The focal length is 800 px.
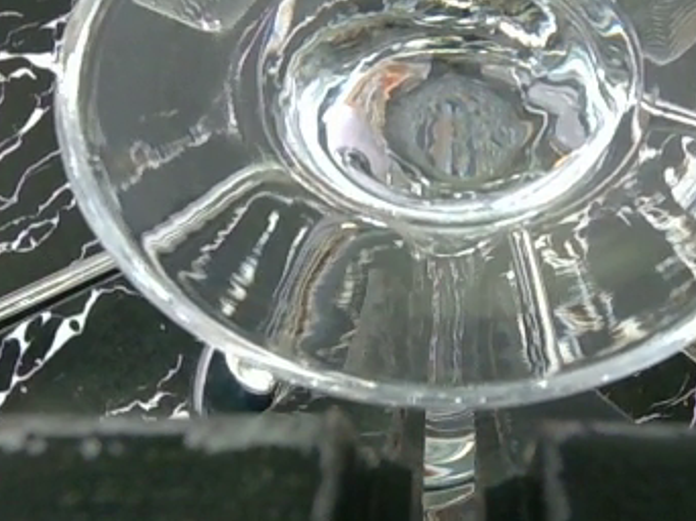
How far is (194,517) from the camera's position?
0.114ft

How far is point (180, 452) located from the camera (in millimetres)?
36

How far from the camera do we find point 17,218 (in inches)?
18.07

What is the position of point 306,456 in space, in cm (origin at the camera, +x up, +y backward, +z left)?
(-1.0, -4.1, 0.2)

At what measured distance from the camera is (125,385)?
43.3 cm

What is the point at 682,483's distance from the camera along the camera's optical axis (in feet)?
0.105

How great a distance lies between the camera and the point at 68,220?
46.0cm

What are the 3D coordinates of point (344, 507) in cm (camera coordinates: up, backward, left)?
(-1.4, -4.7, 0.0)

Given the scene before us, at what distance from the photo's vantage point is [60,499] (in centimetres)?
3.5

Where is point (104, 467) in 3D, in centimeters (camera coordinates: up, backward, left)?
(-0.9, -3.6, 1.0)

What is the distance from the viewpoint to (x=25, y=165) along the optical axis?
18.46 inches

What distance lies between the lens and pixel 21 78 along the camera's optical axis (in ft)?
1.597
